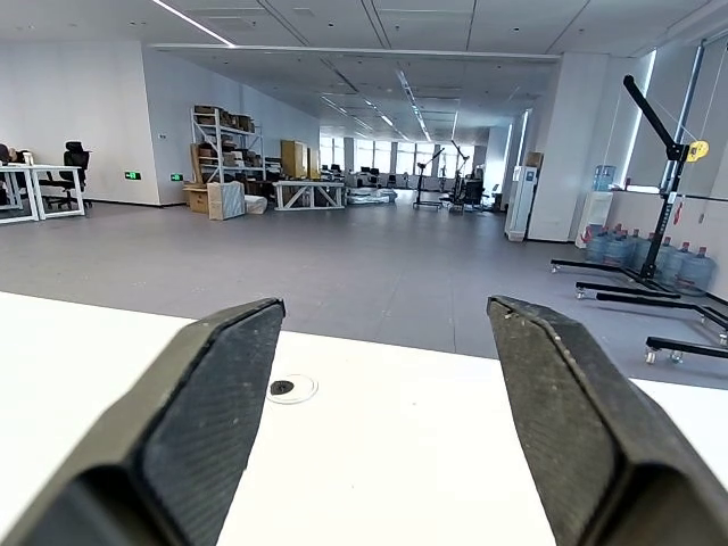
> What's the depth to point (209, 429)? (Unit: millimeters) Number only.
66
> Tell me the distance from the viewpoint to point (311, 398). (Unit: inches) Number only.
14.9
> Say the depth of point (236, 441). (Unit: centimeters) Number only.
7.4
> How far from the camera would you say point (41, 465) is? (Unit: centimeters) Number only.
27.6
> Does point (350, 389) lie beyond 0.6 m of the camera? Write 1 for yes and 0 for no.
0
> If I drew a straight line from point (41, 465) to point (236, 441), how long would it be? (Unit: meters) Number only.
0.336
